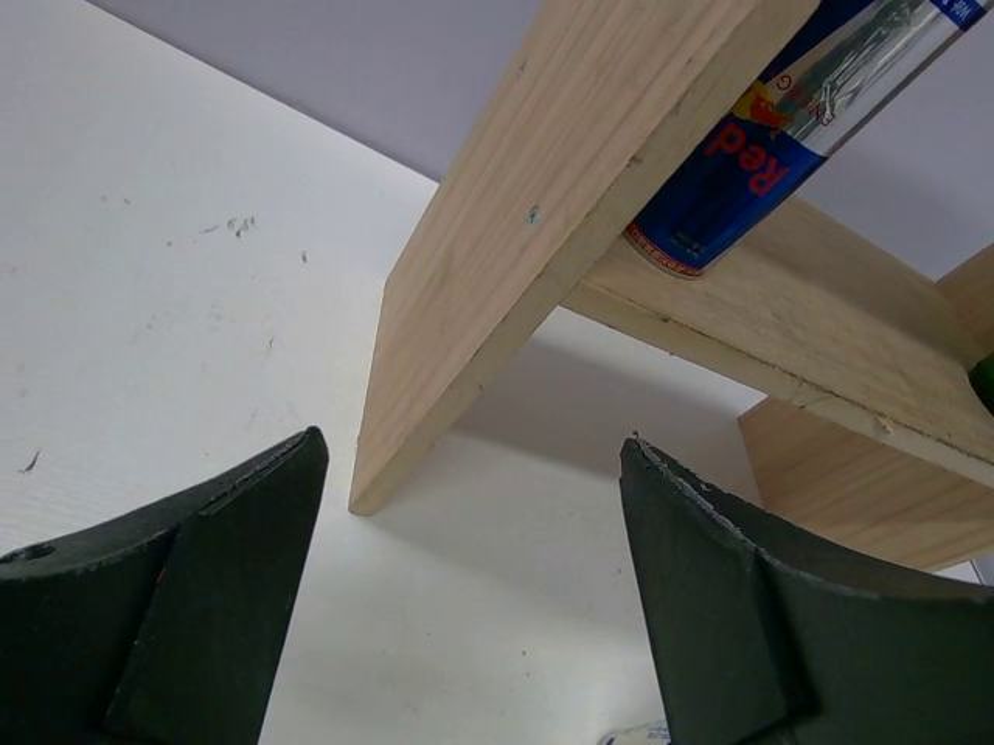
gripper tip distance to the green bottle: 379 millimeters
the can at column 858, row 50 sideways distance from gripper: Right 118 millimeters
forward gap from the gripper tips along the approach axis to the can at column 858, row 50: 119 millimeters
